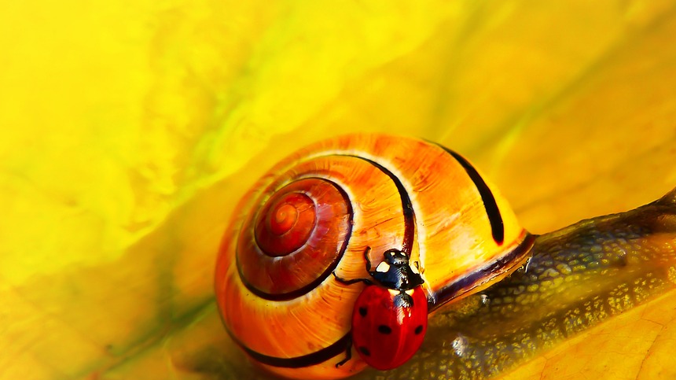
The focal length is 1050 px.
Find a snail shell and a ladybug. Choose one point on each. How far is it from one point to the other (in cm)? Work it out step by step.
Snail shell: at (339, 234), depth: about 7.0 cm
Ladybug: at (388, 311), depth: about 6.8 cm
Offset in the image plane: about 0.6 cm
Depth offset = 7.0 - 6.8 = 0.2 cm
Straight-line distance = sqrt(offset in the image plane^2 + depth offset^2) = sqrt(0.6^2 + 0.2^2) = 0.6 cm
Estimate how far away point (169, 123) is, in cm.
8.0
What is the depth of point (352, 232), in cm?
7.0
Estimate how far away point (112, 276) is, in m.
0.078
